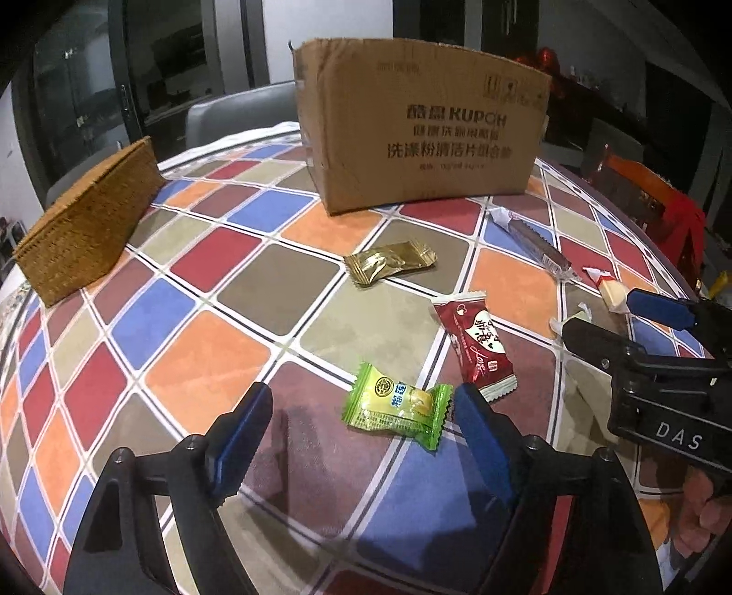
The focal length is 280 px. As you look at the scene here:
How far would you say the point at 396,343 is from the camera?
0.152 m

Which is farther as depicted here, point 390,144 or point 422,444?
point 390,144

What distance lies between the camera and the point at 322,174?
0.202 m

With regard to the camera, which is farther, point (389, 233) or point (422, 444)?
point (389, 233)

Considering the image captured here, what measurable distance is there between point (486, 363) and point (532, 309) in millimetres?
74

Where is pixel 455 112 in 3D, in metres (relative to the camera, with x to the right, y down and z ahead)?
(0.076, -0.162, 0.179)

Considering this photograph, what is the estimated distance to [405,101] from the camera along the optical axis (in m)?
0.165

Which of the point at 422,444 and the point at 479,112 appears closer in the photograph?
the point at 422,444

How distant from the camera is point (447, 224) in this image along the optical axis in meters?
0.224

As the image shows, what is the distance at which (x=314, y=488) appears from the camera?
0.341 ft

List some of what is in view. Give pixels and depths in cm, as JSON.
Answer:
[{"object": "green candy", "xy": [396, 406], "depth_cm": 11.6}, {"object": "red packet", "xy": [476, 348], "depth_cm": 12.7}, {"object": "bench", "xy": [244, 110], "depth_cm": 49.6}]

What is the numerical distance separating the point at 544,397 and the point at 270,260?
0.201 meters

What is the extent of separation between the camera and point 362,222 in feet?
0.745

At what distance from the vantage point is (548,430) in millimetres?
113

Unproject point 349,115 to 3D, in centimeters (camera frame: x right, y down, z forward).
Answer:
(-0.9, -13.9, 16.5)

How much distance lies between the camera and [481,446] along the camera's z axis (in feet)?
0.275

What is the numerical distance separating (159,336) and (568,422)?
10.19 inches

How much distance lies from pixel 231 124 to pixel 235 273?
557mm
